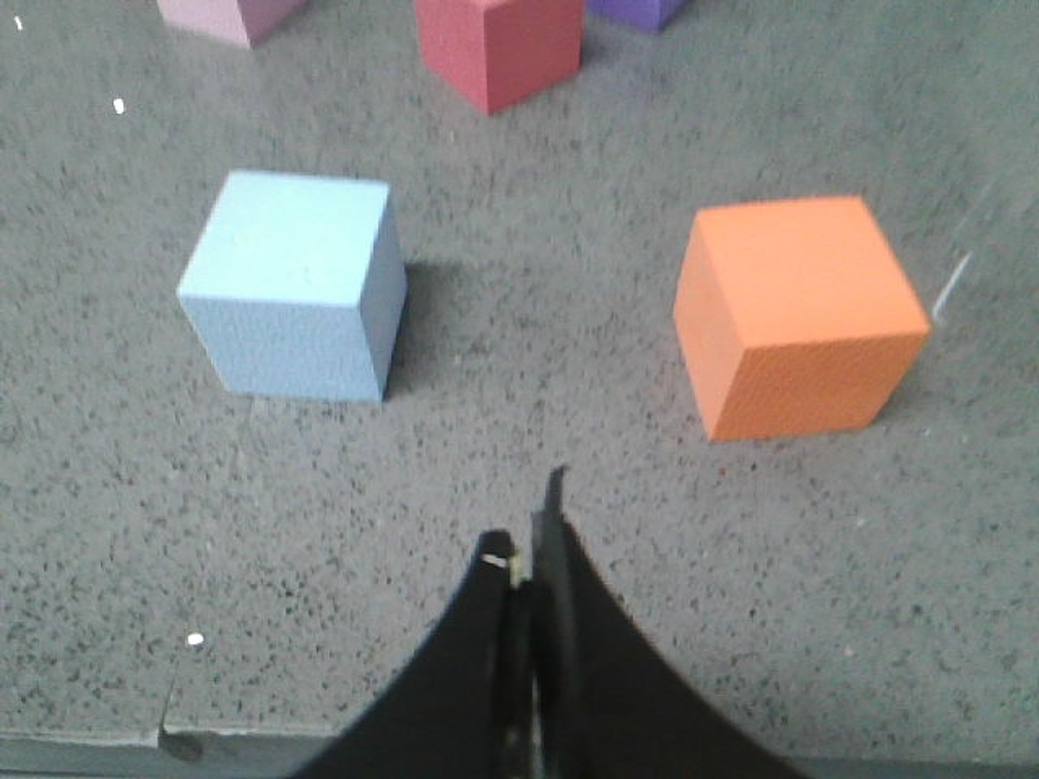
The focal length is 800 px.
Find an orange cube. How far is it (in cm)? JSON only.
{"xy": [802, 323], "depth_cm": 24.8}
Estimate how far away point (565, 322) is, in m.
0.325
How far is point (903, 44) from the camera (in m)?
0.439
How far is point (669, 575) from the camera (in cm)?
26.3
